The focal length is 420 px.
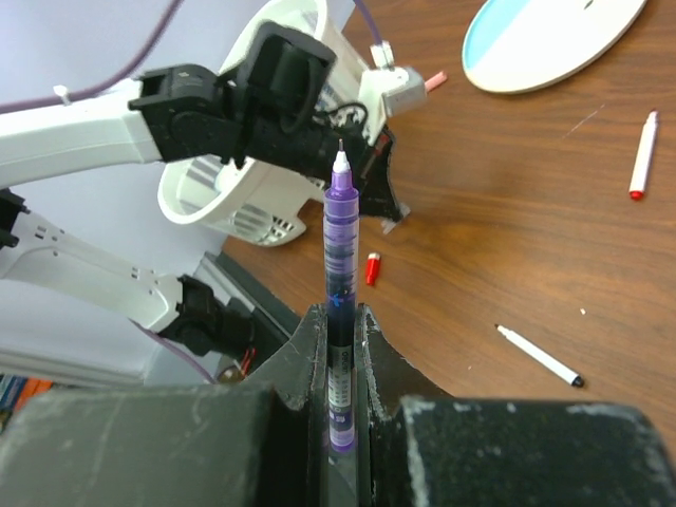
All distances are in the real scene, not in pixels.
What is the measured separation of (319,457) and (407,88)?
1.219 feet

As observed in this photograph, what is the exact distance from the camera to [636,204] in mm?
347

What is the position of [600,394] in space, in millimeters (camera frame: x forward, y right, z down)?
(315, 195, 103)

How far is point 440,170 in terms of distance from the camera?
1.682ft

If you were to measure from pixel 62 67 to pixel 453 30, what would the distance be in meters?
0.597

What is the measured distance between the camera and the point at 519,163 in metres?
0.440

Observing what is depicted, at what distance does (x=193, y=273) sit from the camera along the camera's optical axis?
0.871m

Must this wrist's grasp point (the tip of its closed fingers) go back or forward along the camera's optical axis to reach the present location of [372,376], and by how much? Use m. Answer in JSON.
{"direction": "back", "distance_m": 0.067}

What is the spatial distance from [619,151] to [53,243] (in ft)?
1.842

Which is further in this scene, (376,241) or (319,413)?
(376,241)

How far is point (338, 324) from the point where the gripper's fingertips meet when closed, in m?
0.022

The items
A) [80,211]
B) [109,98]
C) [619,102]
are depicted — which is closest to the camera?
[109,98]

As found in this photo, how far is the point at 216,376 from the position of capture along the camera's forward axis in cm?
68.5

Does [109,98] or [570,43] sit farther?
[570,43]

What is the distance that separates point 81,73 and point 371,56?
0.473m

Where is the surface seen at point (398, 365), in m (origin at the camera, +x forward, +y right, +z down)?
(0.089, 0.011, 0.023)

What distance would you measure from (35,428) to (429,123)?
578 mm

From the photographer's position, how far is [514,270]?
39.9 centimetres

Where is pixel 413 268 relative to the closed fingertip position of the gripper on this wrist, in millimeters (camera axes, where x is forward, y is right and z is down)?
(336, 80, -8)

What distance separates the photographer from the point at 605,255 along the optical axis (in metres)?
0.349

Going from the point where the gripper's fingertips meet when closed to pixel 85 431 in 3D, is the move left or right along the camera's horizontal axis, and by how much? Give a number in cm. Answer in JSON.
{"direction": "left", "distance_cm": 1.9}

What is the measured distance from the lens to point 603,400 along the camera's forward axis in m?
0.313

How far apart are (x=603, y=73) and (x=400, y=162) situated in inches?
9.75

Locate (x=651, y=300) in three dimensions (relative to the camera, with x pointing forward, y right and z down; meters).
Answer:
(0.315, 0.234, 0.031)

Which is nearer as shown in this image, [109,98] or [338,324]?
[338,324]

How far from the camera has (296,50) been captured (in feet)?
1.081

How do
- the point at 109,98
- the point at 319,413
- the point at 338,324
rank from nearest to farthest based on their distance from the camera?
the point at 319,413 → the point at 338,324 → the point at 109,98
